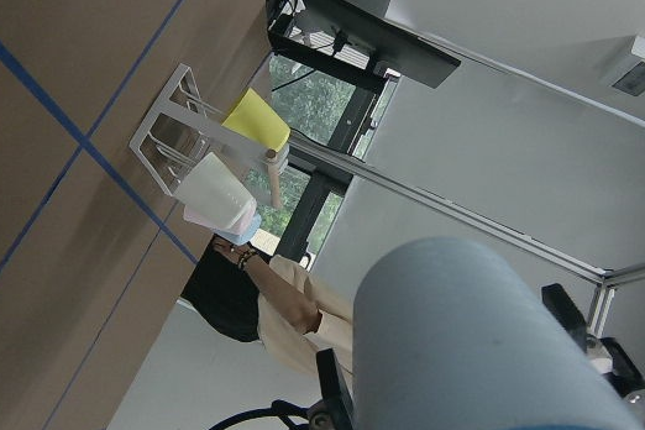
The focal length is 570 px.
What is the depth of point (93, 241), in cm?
74.5
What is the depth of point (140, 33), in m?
0.624
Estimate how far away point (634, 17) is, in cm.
232.5
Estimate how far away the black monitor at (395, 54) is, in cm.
114.7
